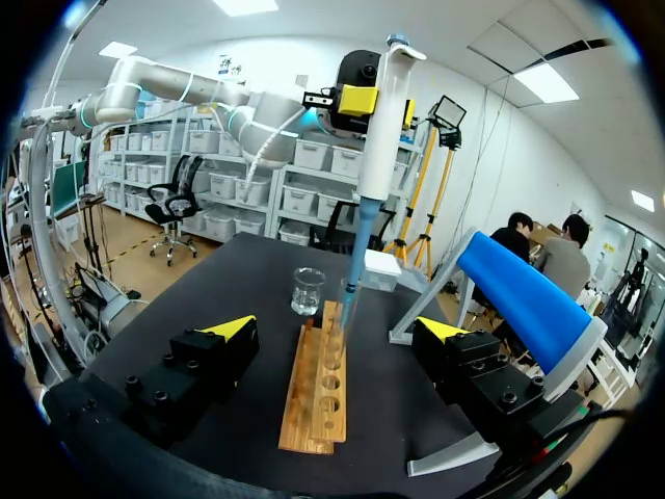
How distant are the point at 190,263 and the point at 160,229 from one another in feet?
3.277

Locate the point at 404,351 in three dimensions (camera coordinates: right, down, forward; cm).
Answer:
(13.7, 21.8, 39.1)

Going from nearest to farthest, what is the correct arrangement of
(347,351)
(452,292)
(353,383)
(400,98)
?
(400,98) < (353,383) < (347,351) < (452,292)

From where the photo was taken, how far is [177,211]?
148.5cm

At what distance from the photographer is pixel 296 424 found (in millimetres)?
208

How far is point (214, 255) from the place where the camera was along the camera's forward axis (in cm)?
56.5

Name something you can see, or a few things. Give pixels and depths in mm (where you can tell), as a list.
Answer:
- beaker (307,291)
- rack (318,400): 191 mm
- tube (346,311): 205 mm
- pipette (379,125): 137 mm

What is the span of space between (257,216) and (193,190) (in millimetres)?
768

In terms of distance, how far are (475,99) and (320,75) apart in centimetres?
185.3

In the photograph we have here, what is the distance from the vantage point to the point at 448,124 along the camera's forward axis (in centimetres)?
142.8

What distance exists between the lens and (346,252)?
1.554m

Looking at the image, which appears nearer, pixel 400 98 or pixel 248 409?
pixel 400 98

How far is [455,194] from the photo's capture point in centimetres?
223.4

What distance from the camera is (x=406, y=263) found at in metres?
0.722

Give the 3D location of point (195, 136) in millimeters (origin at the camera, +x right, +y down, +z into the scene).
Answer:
(-1384, -1052, 1637)

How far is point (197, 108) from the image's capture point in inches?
64.59

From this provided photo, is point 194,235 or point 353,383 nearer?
point 353,383

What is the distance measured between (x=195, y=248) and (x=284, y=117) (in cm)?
212.5
